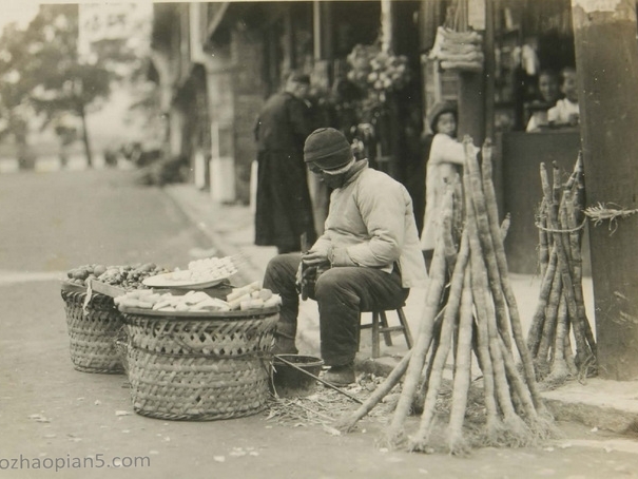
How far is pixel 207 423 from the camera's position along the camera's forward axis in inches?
338

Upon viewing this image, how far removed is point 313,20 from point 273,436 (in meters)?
15.8

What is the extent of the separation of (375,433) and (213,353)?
869 millimetres

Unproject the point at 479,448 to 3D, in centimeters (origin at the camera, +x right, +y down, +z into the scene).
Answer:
(69, 90, 768)

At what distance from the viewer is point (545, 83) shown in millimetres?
17525

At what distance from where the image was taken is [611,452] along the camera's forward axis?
768cm

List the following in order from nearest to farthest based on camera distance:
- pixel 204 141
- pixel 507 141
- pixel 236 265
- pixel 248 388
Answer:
pixel 248 388 → pixel 236 265 → pixel 507 141 → pixel 204 141

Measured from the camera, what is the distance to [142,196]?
42294mm

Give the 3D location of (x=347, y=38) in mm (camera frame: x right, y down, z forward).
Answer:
(340, -2401, 21454)

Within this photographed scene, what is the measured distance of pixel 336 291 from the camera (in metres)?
9.44

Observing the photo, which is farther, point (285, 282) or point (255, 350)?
point (285, 282)

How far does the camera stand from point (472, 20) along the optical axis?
15.3m

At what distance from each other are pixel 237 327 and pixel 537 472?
1921 mm

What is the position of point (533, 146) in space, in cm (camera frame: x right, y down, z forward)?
(194, -85, 1627)

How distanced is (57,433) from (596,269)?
2.80 metres

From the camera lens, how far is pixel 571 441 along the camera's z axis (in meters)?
7.92

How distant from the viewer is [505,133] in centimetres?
1660

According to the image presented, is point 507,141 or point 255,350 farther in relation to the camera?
point 507,141

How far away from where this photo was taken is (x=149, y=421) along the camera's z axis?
28.6ft

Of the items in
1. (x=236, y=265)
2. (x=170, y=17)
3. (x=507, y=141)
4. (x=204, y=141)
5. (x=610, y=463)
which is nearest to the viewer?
(x=610, y=463)

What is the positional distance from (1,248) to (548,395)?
16.2m

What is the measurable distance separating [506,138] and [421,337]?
350 inches
